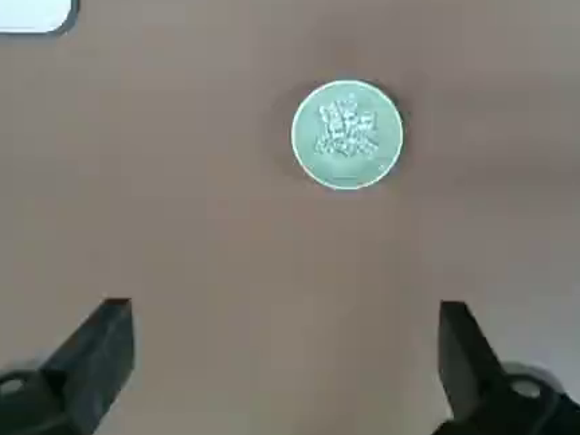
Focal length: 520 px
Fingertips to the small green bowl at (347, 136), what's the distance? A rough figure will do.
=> 44 cm.
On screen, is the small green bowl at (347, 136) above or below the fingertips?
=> Above.
